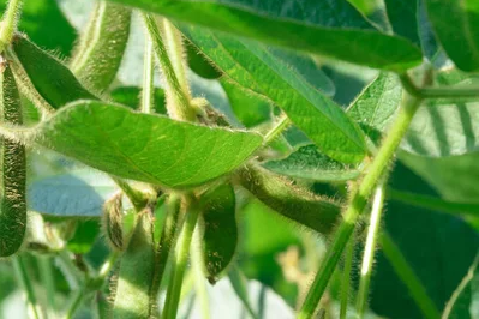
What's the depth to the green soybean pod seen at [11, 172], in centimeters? About 34.9 centimeters
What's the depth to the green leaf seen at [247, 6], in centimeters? About 28.8 centimeters
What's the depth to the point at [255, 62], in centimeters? About 33.5 centimeters
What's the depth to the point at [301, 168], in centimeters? About 36.6 centimeters
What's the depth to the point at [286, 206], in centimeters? About 36.5 centimeters
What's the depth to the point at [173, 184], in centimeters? About 34.7 centimeters
